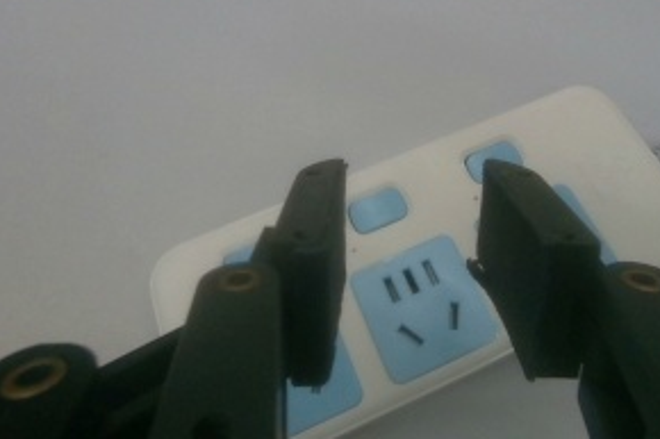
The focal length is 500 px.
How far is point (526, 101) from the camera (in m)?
0.212
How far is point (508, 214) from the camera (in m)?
0.086
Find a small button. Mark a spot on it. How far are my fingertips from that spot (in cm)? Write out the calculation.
Where the fingertips would meet: pixel (409, 194), depth ≈ 11.2 cm
Small button: pixel (376, 208), depth ≈ 16.0 cm
Ahead = object depth - fingertip depth = 16.0 - 11.2 = 4.8 cm
Right of the fingertips ≈ -0.7 cm
Down from the fingertips ≈ 0.7 cm
Total distance = √(ahead² + right² + down²) = √(4.8² + (-0.7)² + 0.7²) = 4.9 cm
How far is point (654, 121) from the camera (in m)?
0.205
